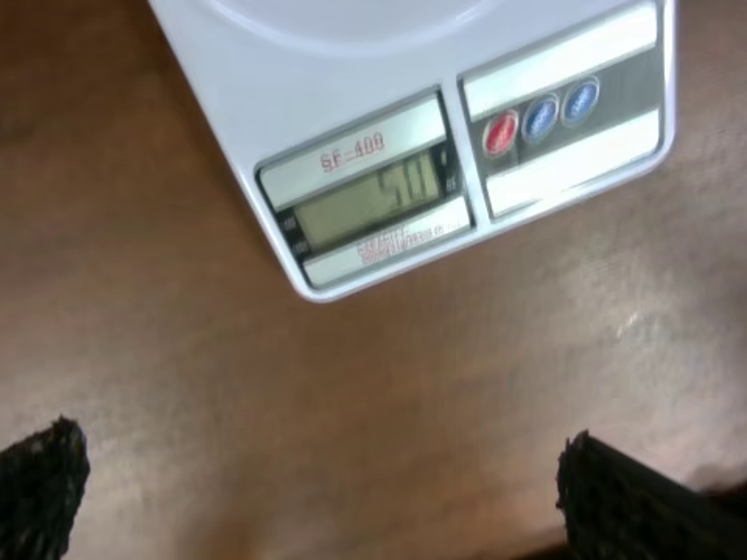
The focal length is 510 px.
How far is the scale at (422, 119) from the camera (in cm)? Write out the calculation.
Physical span: about 16.2 cm
Edge pixels: (223, 150), (668, 150)
Span in pixels = 668 - 223 = 445 px
Depth = focal length * physical span / span in pixels = 510 * 16.2 / 445 = 18.6 cm
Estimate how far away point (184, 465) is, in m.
0.250
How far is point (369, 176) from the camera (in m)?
0.177
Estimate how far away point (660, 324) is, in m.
0.237
